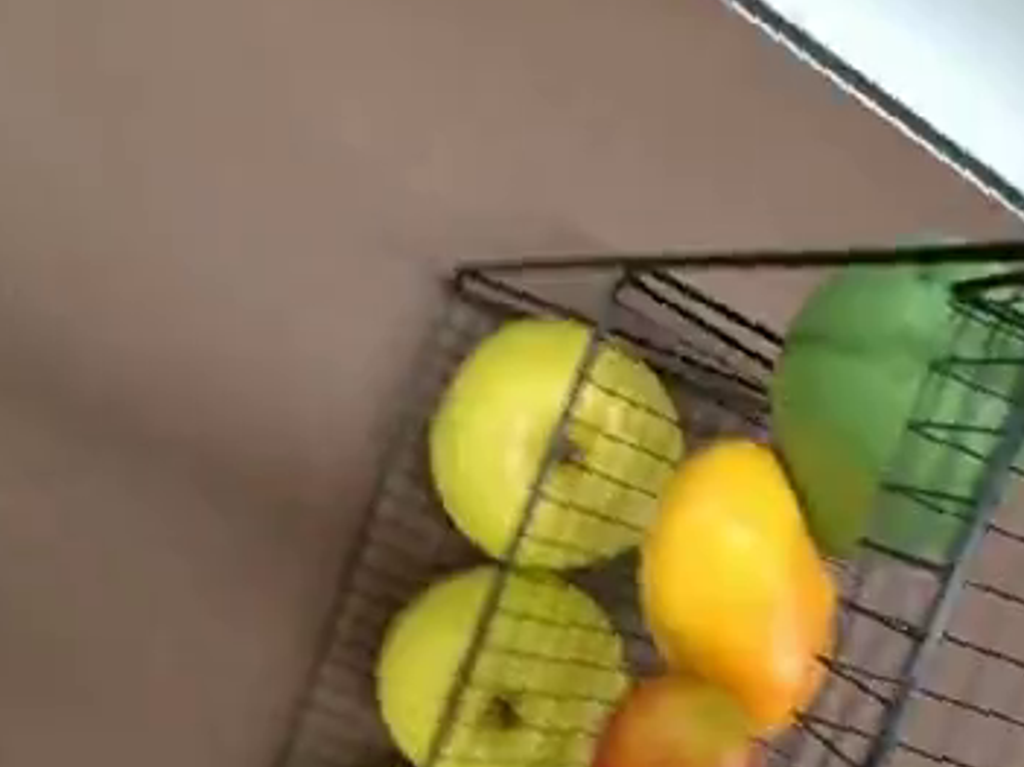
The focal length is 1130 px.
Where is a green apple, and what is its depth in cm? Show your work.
Pixel: (602, 465)
Opposite edges: (498, 555), (605, 341)
Apparent size = sqrt((605 - 498)^2 + (555 - 341)^2) = 239 px
Actual size: about 10.2 cm
Distance = focal length * actual size / apparent size = 1130 * 10.2 / 239 = 48.2 cm
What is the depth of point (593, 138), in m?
0.558
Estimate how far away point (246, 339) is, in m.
0.550
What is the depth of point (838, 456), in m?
0.332
